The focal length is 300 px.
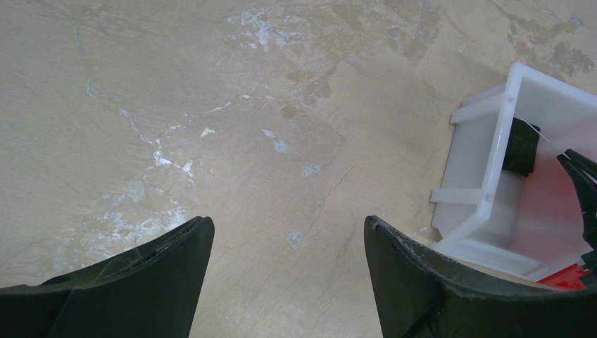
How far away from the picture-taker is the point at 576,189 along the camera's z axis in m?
0.23

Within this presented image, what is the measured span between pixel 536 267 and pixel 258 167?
28.8cm

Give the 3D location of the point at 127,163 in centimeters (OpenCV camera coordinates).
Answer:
(-16.1, -0.8, 27.4)

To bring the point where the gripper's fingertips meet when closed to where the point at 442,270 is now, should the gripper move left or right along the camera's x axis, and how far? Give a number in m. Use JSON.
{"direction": "right", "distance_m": 0.045}

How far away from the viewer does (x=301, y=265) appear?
0.30 metres

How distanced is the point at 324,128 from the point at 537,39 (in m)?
0.29

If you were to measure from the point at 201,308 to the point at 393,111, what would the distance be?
27.4 centimetres

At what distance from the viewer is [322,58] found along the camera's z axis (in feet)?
1.03

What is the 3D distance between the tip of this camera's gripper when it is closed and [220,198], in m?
0.16

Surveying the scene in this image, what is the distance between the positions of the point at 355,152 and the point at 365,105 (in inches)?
2.03

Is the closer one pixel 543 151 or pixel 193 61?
pixel 193 61

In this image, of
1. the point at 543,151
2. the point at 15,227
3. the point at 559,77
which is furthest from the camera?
the point at 559,77

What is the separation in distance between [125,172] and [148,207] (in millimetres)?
38

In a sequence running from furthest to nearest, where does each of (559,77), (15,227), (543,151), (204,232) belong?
(559,77), (543,151), (15,227), (204,232)

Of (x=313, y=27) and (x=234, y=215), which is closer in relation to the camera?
(x=234, y=215)

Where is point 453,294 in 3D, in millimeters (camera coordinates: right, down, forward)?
(32, 26, 64)

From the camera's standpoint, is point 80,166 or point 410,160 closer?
point 80,166

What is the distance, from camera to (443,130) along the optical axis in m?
0.33

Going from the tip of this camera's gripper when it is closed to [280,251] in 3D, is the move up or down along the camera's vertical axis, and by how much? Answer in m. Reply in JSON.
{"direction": "down", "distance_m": 0.052}

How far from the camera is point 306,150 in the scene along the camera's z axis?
30.4cm

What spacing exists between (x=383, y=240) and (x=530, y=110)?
0.980ft

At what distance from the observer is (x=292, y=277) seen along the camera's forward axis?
0.29 metres

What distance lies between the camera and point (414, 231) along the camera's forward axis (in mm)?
320

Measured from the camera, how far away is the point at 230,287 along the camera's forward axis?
284 mm

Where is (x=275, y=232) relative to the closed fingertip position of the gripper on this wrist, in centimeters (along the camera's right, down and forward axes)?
(-1.9, 3.4, 14.6)

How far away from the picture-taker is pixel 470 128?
0.989 ft

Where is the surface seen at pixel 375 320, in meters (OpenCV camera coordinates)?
(0.074, 0.151, 0.306)
